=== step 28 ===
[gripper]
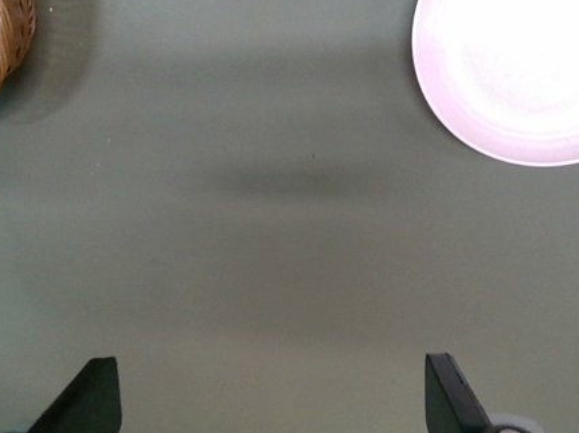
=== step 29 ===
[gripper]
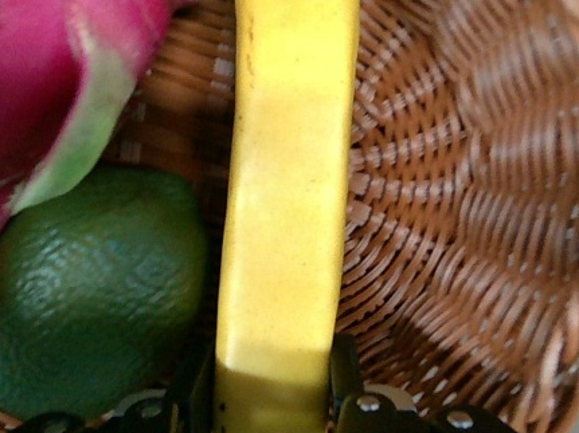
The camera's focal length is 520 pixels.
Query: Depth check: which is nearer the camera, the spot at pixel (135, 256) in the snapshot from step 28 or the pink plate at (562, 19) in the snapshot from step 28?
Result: pink plate at (562, 19) in the snapshot from step 28
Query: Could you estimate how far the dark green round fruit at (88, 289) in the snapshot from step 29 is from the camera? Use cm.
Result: 14.9
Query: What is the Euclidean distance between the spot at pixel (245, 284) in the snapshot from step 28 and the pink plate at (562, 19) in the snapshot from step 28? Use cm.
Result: 37.3
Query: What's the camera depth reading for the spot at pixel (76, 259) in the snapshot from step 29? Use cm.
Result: 14.8
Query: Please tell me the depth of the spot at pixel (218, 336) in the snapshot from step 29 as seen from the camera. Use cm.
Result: 14.5
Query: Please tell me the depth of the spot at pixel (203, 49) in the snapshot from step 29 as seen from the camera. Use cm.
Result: 18.1
